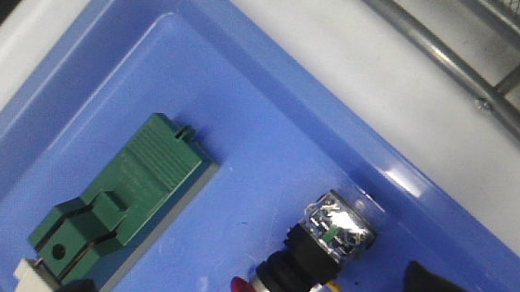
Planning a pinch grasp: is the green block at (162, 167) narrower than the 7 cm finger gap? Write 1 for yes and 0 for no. 1
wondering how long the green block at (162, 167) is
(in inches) About 4.2 in
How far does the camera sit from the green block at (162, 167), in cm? About 25.4 cm
